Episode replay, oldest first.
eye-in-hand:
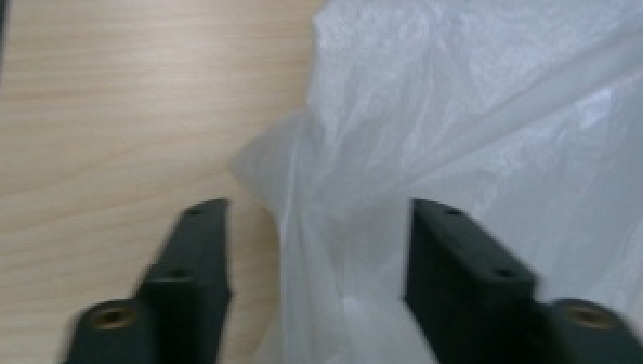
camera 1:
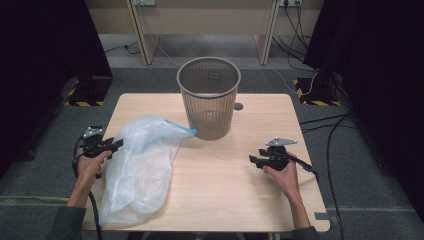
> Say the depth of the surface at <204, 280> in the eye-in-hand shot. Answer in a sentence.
As far as I can tell, the surface at <204, 280> in the eye-in-hand shot is 0.073m from the camera.
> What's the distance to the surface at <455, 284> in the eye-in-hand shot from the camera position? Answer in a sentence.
From the lens, the surface at <455, 284> in the eye-in-hand shot is about 0.082m away.
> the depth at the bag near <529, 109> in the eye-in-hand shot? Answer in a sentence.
The photo places the bag near <529, 109> in the eye-in-hand shot at a depth of 0.225m.
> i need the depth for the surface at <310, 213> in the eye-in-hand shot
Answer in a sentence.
The surface at <310, 213> in the eye-in-hand shot has a depth from the camera of 0.170m.
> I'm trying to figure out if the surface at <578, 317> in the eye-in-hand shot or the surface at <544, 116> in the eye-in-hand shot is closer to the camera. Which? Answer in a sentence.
In the depth comparison of the surface at <578, 317> in the eye-in-hand shot and the surface at <544, 116> in the eye-in-hand shot, the closer one is the surface at <578, 317> in the eye-in-hand shot.
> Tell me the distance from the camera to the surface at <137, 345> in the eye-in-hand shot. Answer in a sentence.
Relative to the camera, the surface at <137, 345> in the eye-in-hand shot sits at a depth of 0.059m.
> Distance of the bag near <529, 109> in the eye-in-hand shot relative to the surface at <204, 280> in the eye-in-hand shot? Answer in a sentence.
The distance from the surface at <204, 280> in the eye-in-hand shot to the bag near <529, 109> in the eye-in-hand shot is 0.196m.
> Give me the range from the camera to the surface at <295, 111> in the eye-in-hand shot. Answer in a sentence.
From the lens, the surface at <295, 111> in the eye-in-hand shot is about 0.199m away.
